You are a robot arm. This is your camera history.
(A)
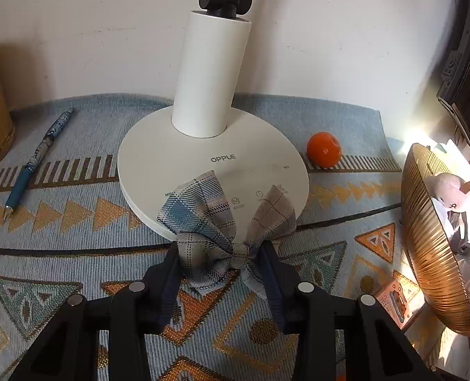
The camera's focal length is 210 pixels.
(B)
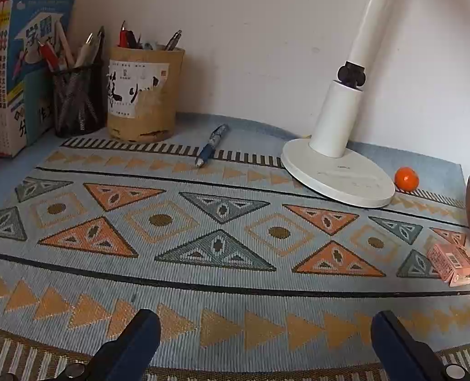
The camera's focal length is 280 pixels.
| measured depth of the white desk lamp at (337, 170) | 33.4 cm |
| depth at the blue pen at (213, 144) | 35.1 cm |
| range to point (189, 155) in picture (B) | 33.5 cm |
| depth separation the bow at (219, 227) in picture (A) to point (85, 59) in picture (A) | 3.6 cm |
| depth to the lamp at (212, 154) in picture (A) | 16.6 cm |
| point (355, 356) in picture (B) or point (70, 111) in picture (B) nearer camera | Point (355, 356) in picture (B) |
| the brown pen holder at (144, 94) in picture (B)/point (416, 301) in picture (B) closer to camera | Point (416, 301) in picture (B) |
